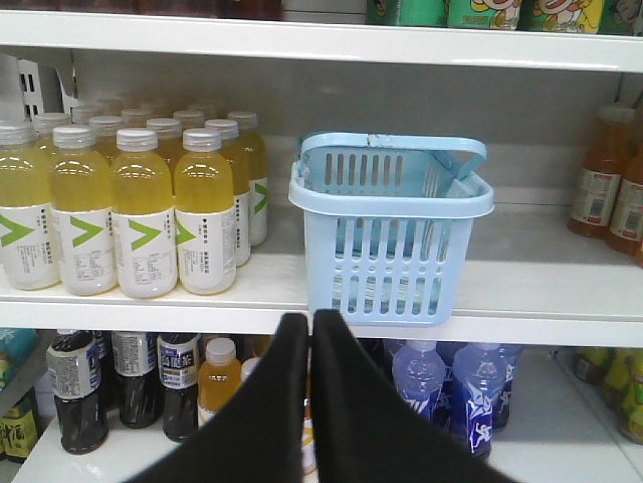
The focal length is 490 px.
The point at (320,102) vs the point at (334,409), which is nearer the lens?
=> The point at (334,409).
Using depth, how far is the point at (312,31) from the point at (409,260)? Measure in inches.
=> 9.2 inches.
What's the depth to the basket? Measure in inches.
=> 19.1 inches.
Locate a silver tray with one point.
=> Not in frame.
